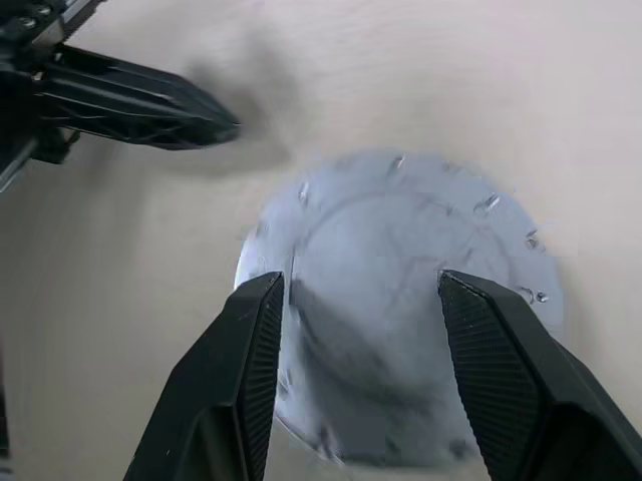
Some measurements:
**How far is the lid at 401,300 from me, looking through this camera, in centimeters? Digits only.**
10.1

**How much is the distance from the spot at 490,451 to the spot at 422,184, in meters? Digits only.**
0.069

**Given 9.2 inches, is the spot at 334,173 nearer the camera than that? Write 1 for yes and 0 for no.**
1

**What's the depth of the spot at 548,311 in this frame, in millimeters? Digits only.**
104

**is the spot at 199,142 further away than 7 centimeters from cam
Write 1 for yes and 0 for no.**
1

